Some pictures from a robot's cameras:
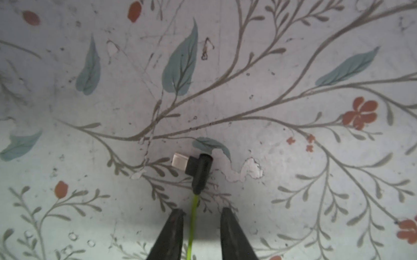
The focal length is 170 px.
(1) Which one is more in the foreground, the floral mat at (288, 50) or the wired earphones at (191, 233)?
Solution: floral mat
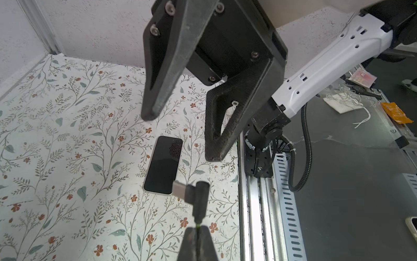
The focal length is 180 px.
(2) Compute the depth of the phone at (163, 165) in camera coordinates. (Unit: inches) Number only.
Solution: 17.0
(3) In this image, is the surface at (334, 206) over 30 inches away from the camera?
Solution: No
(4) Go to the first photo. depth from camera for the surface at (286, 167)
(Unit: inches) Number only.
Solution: 3.6
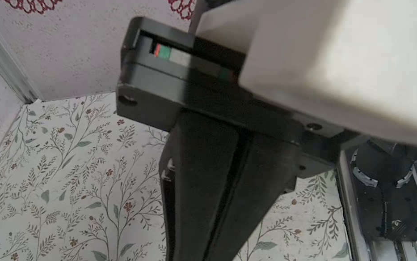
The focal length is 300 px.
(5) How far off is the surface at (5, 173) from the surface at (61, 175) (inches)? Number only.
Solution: 5.9
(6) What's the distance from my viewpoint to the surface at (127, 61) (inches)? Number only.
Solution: 4.3
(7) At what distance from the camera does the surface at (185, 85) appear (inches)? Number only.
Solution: 4.3
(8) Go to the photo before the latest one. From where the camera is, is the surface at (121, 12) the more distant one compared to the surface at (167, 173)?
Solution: Yes
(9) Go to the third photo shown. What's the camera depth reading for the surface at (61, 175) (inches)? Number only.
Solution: 22.5
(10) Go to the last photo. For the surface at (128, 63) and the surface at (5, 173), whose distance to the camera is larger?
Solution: surface at (5, 173)
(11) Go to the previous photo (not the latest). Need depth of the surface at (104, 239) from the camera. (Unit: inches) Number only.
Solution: 13.0
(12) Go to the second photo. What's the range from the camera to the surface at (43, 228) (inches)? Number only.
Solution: 13.0
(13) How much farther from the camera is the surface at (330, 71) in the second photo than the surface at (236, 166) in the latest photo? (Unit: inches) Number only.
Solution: 8.8
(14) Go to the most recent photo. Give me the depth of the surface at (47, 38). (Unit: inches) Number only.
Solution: 28.2
